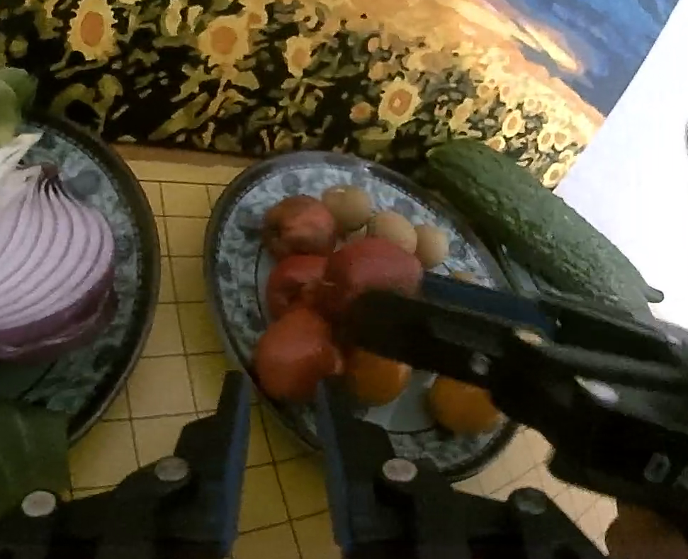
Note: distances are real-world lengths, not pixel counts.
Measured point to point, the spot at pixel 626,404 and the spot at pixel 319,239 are 131 mm apart.
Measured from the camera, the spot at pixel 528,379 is 85 mm away.
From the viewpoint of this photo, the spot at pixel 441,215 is 257 mm away.
